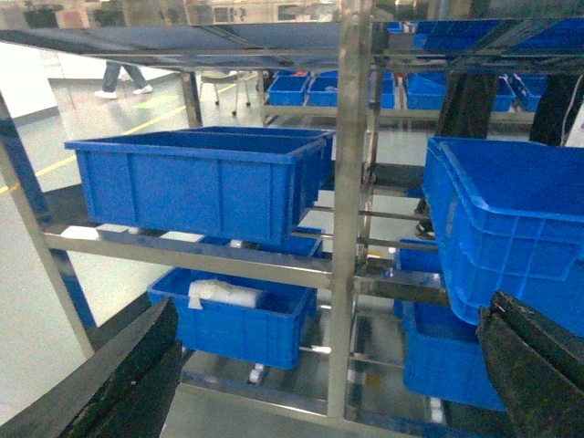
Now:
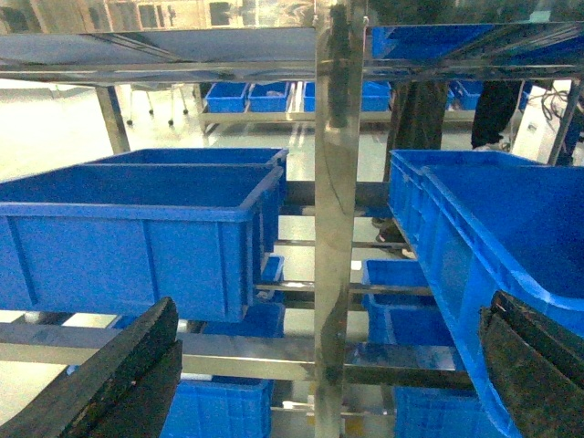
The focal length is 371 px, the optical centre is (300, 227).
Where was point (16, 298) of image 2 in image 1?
[125, 216]
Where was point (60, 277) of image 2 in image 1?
[156, 201]
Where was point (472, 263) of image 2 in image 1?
[457, 202]
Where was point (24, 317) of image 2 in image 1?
[128, 230]
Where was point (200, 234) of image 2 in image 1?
[257, 172]
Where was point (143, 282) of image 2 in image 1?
[213, 207]
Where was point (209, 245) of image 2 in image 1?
[262, 181]
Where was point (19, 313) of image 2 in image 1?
[124, 228]
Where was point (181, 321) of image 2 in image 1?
[237, 241]
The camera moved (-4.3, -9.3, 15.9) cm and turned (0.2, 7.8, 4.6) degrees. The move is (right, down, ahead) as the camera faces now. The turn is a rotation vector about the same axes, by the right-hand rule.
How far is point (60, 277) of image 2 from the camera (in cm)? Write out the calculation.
Match in image 1: (156, 201)
Lens distortion: small
Without the rotation = (156, 201) rotated by (-0.2, -7.8, -4.6) degrees = (93, 215)
Disparity in y = 215 - 277 = -62 px
Pixels from centre = 215 - 227 = -12 px
Depth = (focal length * move down - pixels from centre * move ahead) / disparity = (371 * (-9.3) - (-12) * 15.9) / (-62) = (-3450.3 - (-190.8)) / (-62) = -3259.5 / (-62) = 52.6 cm
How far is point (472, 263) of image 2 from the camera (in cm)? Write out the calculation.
Match in image 1: (457, 202)
Lens distortion: small
Without the rotation = (457, 202) rotated by (-0.2, -7.8, -4.6) degrees = (398, 194)
Disparity in x = 398 - 472 = -74 px
Pixels from centre = 398 - 300 = 98 px
Depth = (focal length * move right - pixels from centre * move ahead) / disparity = (371 * (-4.3) - 98 * 15.9) / (-74) = (-1595.3 - 1558.2) / (-74) = -3153.5 / (-74) = 42.6 cm
